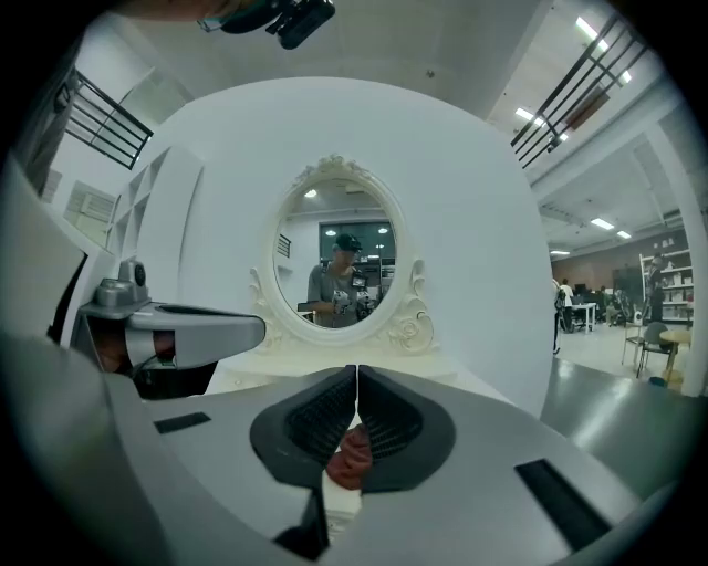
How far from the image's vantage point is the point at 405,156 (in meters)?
0.589

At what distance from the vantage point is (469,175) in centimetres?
57.6

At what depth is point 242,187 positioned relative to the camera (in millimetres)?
600

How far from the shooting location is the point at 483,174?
22.67 inches

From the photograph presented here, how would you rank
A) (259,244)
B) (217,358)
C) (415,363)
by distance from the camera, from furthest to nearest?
(259,244), (415,363), (217,358)

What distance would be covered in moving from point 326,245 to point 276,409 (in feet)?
1.842

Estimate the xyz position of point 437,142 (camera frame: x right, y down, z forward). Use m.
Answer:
(0.370, -0.654, 0.599)

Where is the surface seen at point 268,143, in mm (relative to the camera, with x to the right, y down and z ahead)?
(-436, -679, 615)

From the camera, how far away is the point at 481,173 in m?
0.577

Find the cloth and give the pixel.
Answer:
(352, 458)

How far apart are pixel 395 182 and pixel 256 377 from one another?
809mm

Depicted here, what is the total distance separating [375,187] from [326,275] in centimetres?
37.2

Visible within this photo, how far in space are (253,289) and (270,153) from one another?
62.5cm

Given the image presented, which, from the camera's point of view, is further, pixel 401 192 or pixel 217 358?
pixel 401 192

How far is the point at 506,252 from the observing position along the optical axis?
538 mm

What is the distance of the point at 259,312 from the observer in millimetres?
541

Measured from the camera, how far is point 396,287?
547 millimetres

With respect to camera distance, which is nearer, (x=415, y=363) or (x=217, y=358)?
(x=217, y=358)
